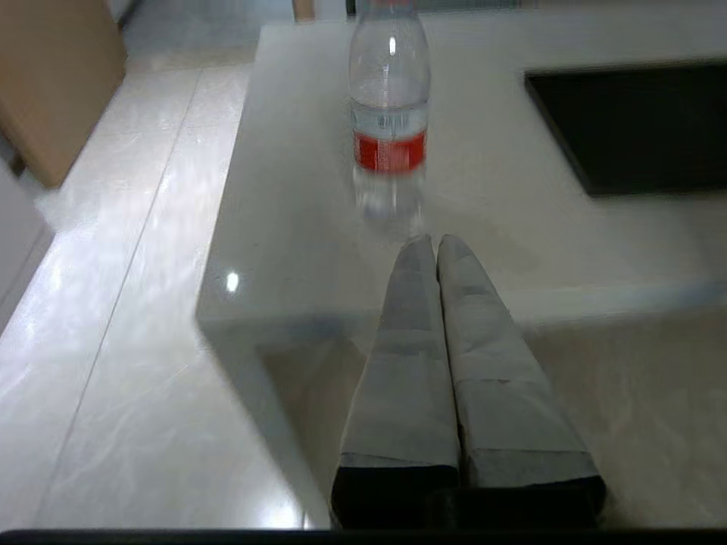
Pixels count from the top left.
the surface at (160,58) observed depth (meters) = 2.99
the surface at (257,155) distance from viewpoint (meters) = 0.58
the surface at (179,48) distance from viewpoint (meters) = 3.06
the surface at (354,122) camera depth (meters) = 0.41
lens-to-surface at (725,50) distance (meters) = 0.69
